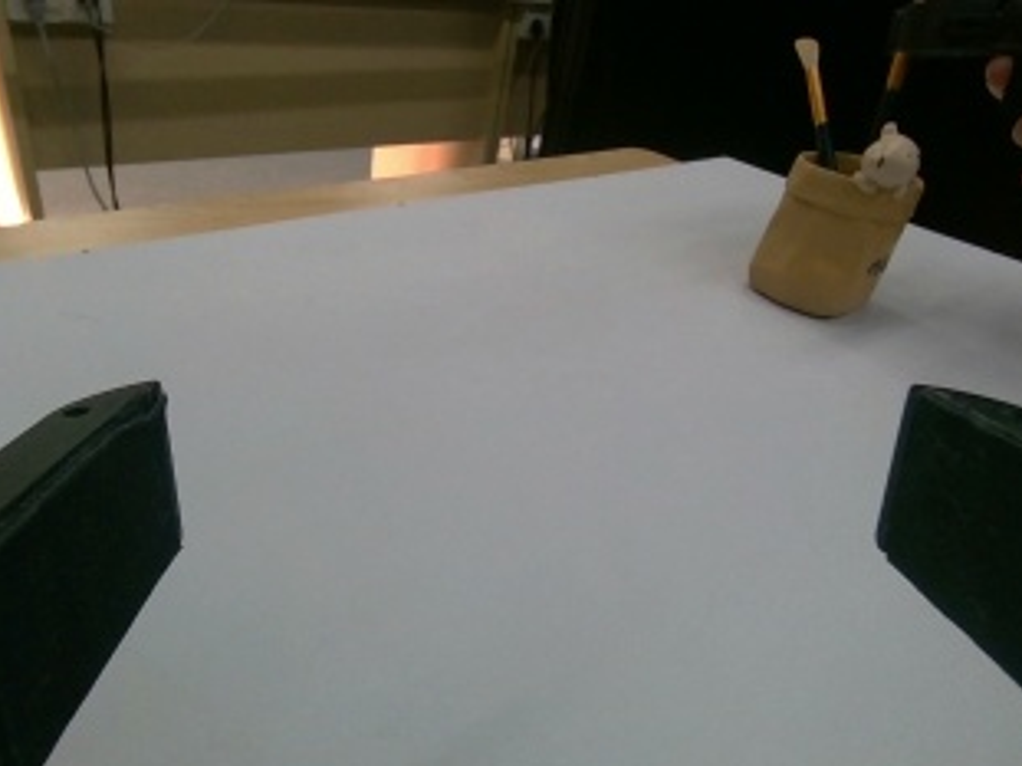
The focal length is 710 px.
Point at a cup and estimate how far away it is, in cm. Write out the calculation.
Pixel: (839, 221)
Endpoints: (801, 309), (857, 179)
Apparent size = sqrt((857 - 801)**2 + (309 - 179)**2) = 142 px
True size ~ 7.3 cm
Distance = focal length * true size / apparent size = 710 * 7.3 / 142 = 36.5 cm
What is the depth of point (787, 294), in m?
0.407
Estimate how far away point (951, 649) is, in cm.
21.2
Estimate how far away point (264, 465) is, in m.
0.242
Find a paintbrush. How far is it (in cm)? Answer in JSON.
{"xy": [810, 50], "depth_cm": 42.3}
